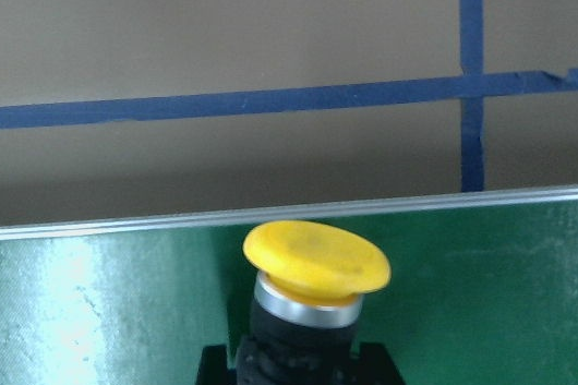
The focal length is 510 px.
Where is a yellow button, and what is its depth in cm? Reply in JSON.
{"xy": [320, 264], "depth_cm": 13.8}
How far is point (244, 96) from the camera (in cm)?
22.7
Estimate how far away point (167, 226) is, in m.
0.163
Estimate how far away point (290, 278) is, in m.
0.137
